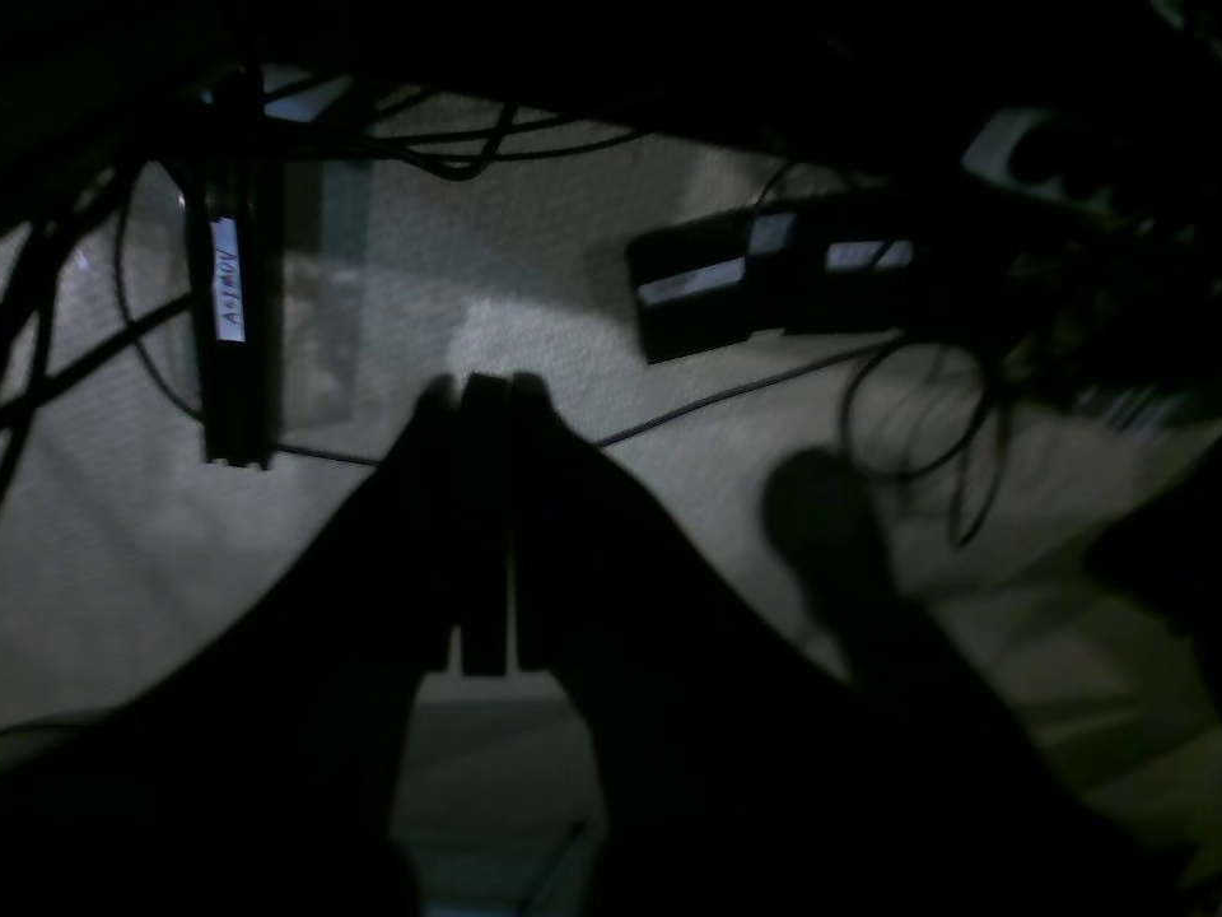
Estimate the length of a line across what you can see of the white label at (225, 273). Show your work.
True size ≈ 8.3 cm
Edge pixels: (221, 217), (231, 341)
Size in the image = √((231 − 221)² + (341 − 217)²) = 124 px
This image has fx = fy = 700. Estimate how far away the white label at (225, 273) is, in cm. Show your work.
Distance from the camera = focal length × true size / size in the image = 700 × 8.3 / 124 = 46.9 cm
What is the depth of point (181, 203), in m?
0.461
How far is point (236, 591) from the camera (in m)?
0.667
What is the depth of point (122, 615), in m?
0.673
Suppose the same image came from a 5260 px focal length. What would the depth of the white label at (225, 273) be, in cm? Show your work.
Distance from the camera = focal length × true size / size in the image = 5260 × 8.3 / 124 = 352.1 cm
